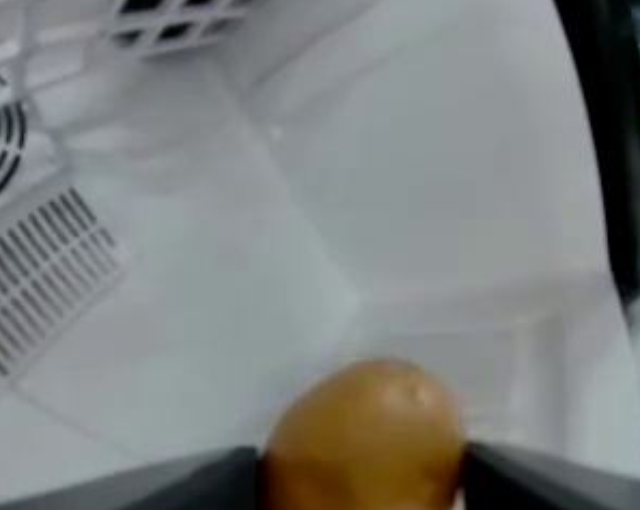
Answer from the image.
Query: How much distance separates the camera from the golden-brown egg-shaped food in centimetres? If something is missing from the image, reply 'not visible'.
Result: 6.6
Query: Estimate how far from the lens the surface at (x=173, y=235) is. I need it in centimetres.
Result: 17.6
